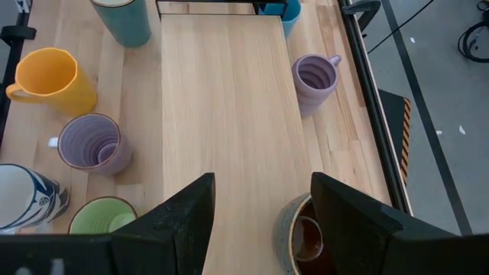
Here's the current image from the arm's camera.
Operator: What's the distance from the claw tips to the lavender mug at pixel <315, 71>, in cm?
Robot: Roughly 41.5 centimeters
